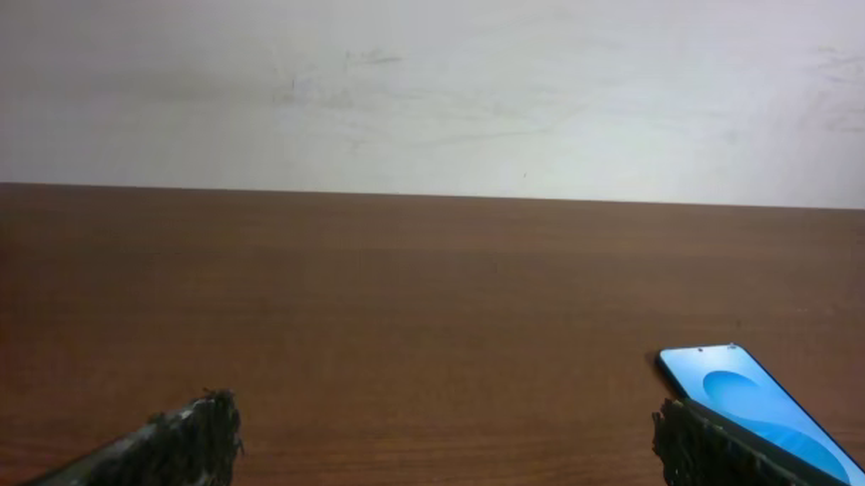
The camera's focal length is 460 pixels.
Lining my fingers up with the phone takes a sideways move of 20 centimeters to the right.
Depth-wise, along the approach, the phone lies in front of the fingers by 20 centimeters.
